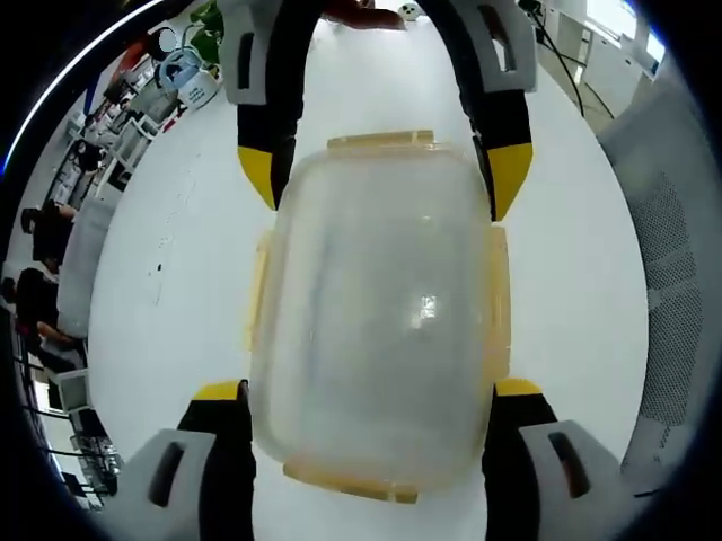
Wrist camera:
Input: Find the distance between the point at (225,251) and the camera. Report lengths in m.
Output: 0.215
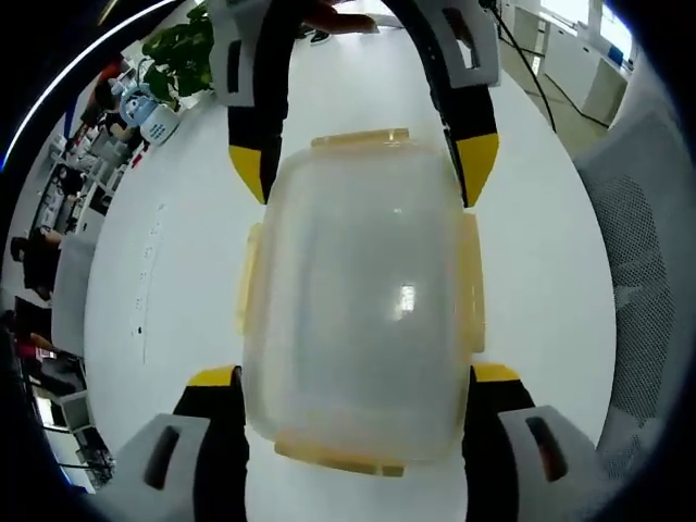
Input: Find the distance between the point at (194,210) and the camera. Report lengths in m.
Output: 0.252
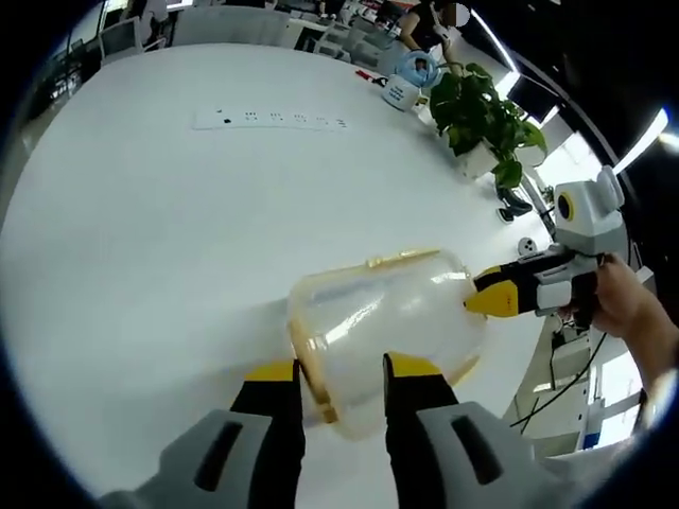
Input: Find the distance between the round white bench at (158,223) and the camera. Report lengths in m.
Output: 0.160
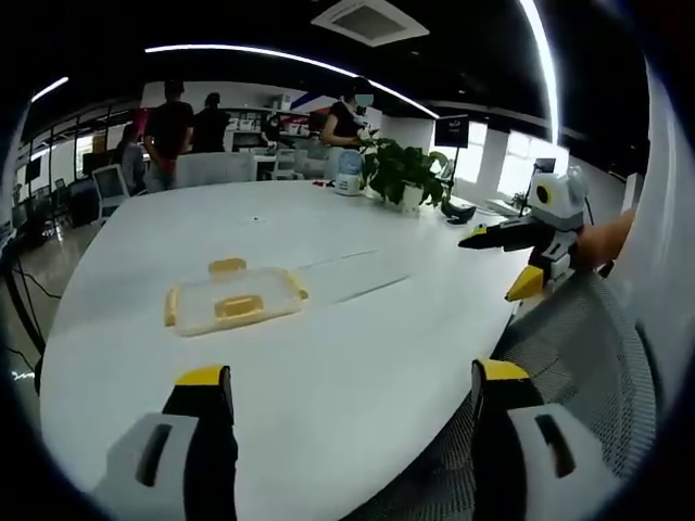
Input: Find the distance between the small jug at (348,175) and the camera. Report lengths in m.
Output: 0.958
